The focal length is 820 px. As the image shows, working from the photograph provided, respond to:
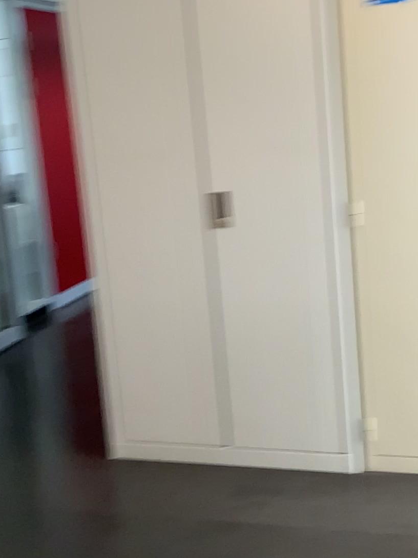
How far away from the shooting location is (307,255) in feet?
9.50

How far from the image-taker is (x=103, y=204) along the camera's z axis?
3.10 meters

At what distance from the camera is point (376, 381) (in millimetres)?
2949

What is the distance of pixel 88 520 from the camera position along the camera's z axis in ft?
9.35

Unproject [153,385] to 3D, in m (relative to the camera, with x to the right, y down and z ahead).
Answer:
(-0.21, 0.41, 3.23)

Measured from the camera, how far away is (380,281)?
2.86 m

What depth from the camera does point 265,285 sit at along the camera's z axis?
2.98 metres

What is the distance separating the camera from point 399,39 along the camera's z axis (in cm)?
264

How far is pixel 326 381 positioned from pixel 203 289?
564mm

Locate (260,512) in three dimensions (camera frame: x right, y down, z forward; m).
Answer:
(0.18, 0.78, 2.79)

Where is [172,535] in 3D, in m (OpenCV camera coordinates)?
(-0.11, 0.82, 2.70)

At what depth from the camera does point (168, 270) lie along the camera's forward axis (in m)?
3.10

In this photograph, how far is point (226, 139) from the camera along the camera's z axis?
290 cm

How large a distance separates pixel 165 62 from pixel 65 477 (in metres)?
1.61

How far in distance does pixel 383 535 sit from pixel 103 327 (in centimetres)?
130
